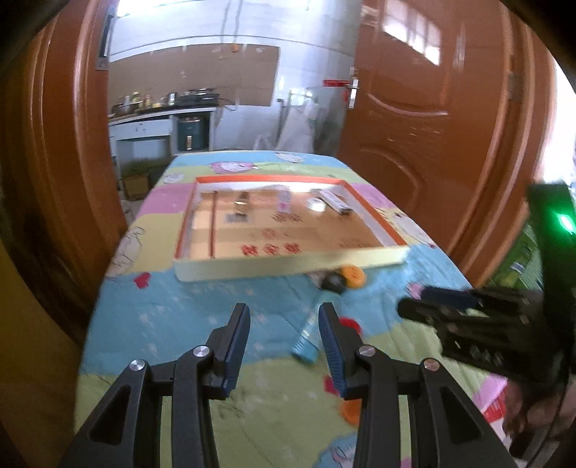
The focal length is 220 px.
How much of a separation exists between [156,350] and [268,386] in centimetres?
10.1

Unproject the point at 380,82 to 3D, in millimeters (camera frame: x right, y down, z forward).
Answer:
(412, -738, 691)

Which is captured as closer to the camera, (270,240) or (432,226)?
(270,240)

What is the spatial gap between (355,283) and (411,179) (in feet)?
2.125

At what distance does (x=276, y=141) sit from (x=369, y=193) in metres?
1.760

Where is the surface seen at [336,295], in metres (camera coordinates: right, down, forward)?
(0.053, 0.046, 0.223)

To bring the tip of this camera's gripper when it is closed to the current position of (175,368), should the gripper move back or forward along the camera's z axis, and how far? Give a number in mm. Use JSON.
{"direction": "back", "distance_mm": 65}

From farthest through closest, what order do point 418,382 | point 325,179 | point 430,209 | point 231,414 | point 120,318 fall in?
point 430,209
point 325,179
point 120,318
point 231,414
point 418,382

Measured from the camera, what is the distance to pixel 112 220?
0.760 feet

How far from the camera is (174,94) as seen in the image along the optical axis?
142.8 centimetres

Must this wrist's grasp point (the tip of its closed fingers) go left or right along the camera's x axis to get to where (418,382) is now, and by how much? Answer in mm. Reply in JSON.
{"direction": "right", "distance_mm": 50}

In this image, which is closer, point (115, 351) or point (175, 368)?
point (175, 368)

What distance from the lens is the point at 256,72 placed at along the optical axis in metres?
1.546

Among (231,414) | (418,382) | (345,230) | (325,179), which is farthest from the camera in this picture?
(325,179)

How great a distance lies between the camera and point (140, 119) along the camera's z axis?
46.26 inches

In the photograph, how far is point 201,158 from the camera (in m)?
0.565

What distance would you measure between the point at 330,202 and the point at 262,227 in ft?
0.494

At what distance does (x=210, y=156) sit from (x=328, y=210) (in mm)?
413

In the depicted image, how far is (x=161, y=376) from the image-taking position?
0.210 ft

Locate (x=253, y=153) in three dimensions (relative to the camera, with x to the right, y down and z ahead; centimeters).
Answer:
(-10.1, -30.3, 63.1)

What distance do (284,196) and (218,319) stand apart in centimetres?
22.9

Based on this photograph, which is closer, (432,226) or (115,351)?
(115,351)

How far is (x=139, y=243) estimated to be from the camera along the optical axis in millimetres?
252

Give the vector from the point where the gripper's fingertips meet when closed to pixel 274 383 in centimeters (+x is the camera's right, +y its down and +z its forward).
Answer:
(-0.9, 7.1, 2.5)

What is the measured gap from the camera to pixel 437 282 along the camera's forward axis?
275mm

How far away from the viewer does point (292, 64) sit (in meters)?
1.560

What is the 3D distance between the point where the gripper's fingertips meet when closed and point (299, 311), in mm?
89
